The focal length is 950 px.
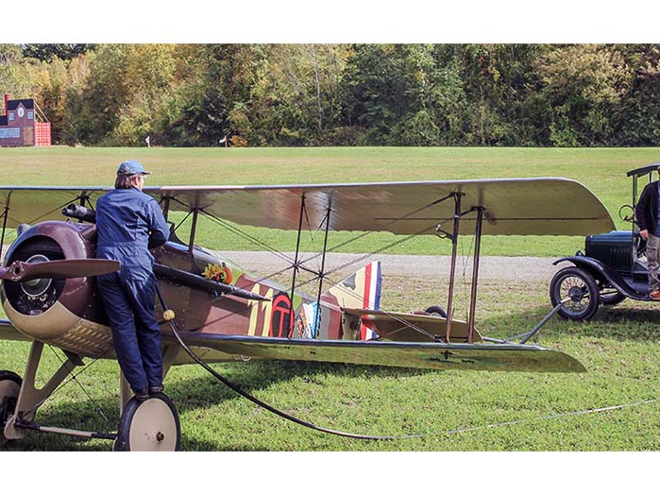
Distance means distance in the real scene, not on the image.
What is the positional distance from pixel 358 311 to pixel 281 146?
502 centimetres

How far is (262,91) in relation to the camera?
11018mm

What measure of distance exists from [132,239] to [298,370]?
2800 millimetres

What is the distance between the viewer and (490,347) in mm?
5116

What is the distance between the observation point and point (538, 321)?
31.5 ft

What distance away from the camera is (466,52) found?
11157 mm

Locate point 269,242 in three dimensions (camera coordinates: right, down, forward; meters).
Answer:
(-0.90, -0.08, 14.31)

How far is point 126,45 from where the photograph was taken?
10.5 metres

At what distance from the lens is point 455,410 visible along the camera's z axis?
655 cm

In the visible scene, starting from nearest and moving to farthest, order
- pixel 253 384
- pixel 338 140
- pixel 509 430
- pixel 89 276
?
1. pixel 89 276
2. pixel 509 430
3. pixel 253 384
4. pixel 338 140

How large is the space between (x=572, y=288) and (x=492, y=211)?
11.4 feet

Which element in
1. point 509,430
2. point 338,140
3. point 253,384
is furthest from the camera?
point 338,140

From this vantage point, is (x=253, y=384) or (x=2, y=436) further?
(x=253, y=384)

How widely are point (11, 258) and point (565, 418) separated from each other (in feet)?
12.0

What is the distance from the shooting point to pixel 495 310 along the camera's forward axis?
10.1 m

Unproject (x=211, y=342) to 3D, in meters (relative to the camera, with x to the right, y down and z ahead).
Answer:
(-0.72, 0.58, 5.80)

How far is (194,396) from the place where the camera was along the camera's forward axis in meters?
7.12

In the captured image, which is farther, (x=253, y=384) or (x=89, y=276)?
(x=253, y=384)

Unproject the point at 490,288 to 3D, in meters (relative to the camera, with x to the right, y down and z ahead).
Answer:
(1.91, 0.49, 11.28)

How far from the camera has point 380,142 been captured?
1201 centimetres

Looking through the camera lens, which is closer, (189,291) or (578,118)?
(189,291)

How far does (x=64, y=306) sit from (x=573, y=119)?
9080mm

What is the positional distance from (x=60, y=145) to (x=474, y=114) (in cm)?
541
